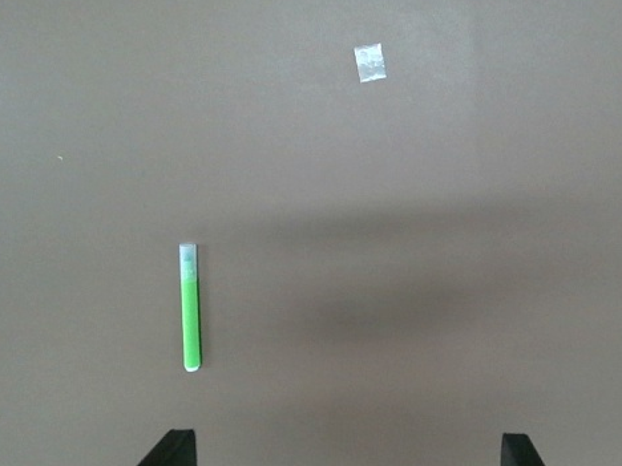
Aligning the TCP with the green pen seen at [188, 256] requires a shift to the left.
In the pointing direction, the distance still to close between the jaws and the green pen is 341 mm.
